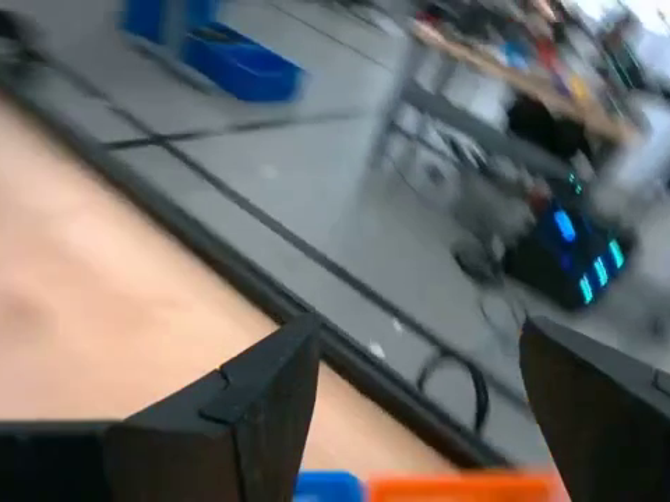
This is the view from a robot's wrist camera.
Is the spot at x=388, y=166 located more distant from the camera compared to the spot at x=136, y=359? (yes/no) yes
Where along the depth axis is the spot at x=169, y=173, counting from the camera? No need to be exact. Roughly 1.9m.
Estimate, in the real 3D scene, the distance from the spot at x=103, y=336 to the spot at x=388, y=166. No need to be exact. 2.6m
